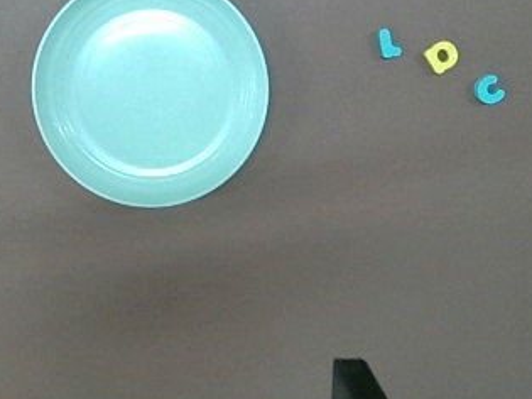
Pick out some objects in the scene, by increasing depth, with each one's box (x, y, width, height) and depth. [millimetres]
- yellow letter: [424, 41, 35, 33]; 567 mm
- light blue letter c: [475, 74, 32, 31]; 567 mm

